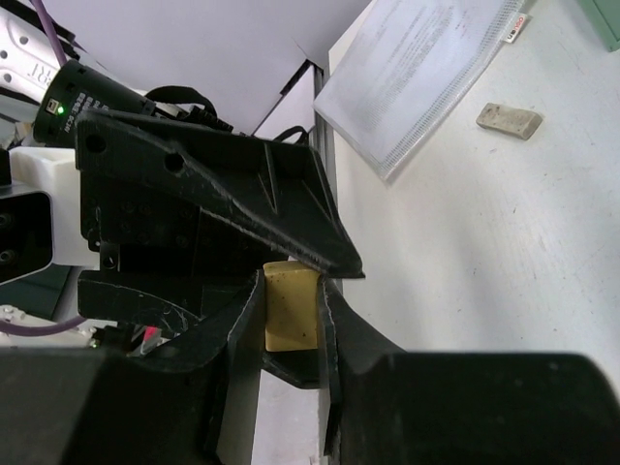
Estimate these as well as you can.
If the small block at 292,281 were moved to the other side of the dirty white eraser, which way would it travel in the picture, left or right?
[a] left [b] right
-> [b]
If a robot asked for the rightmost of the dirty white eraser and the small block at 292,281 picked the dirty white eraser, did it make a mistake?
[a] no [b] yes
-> [a]
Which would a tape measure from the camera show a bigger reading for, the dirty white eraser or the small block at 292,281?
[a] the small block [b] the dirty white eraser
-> [b]
